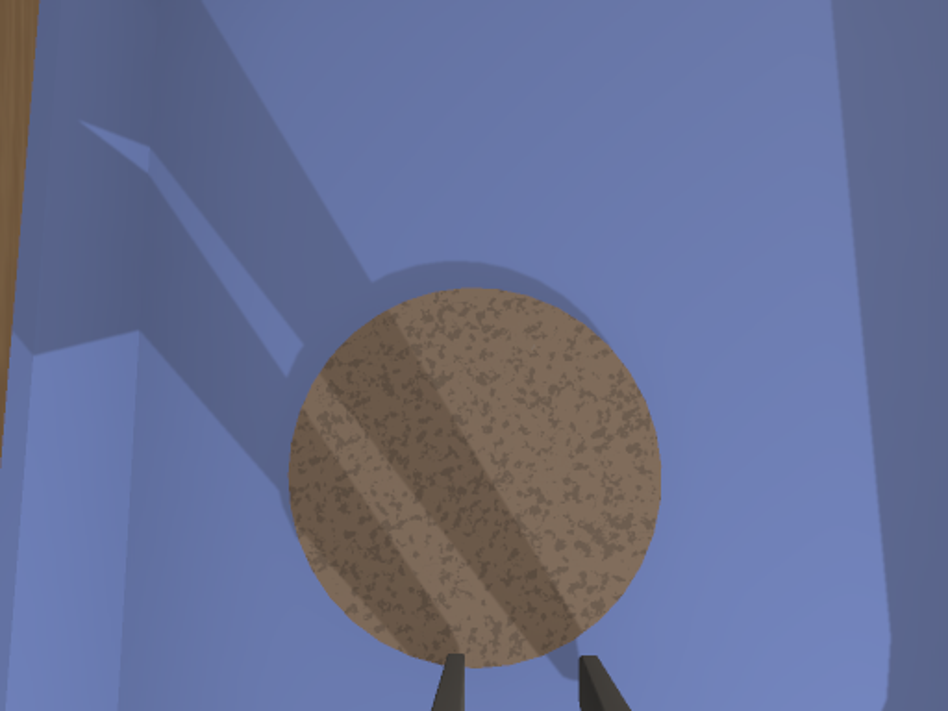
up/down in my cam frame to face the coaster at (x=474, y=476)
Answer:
The answer is up.
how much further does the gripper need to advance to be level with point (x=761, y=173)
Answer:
About 2.2 centimeters, forward only.
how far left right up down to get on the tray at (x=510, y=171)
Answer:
Jog 0.2 centimeters left and 11.9 centimeters up.
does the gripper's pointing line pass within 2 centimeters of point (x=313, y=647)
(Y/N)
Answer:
N
